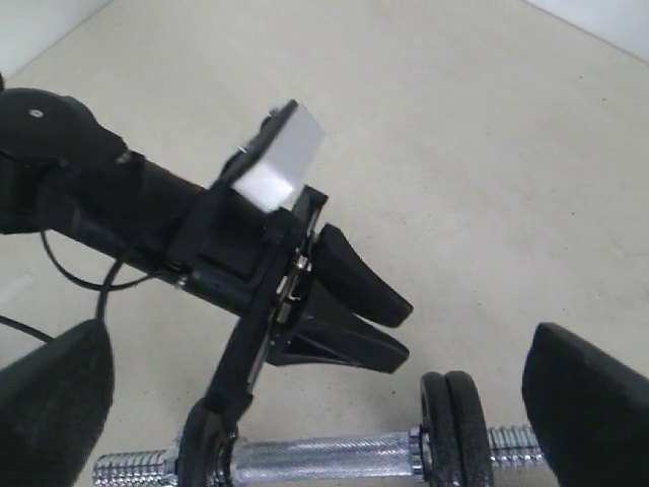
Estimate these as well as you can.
Which is nearest the camera out of point (433, 74) and point (265, 407)? Return JSON. -> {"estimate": "point (265, 407)"}
How far is point (604, 403) from where the picture was taken in inches? Return JSON. -> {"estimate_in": 3.5}
please estimate depth for point (24, 67)
Answer in inches. Return JSON. -> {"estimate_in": 31.1}
Of point (472, 61) and point (404, 285), which one is farther from the camera? Return JSON. -> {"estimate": "point (472, 61)"}
Distance of point (265, 407) relative to point (472, 61) in inches? Return JSON. -> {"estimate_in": 15.1}
What is the distance between the camera and point (528, 131) in inches? Return JSON. -> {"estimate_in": 17.8}
How far would I have to move to get from point (528, 131) to point (404, 285) in a straight line in inches? Return JSON. -> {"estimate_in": 7.2}
